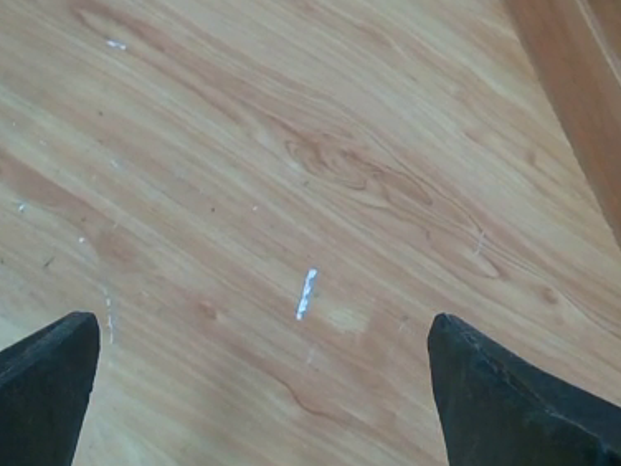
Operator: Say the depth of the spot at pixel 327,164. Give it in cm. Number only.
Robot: 33.3
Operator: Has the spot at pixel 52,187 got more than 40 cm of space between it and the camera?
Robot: nope
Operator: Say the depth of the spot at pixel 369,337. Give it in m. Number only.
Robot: 0.305
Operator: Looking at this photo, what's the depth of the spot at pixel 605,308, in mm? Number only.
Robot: 354
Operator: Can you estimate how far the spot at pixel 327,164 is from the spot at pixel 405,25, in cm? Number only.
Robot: 11.3
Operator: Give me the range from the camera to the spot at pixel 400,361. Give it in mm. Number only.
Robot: 305
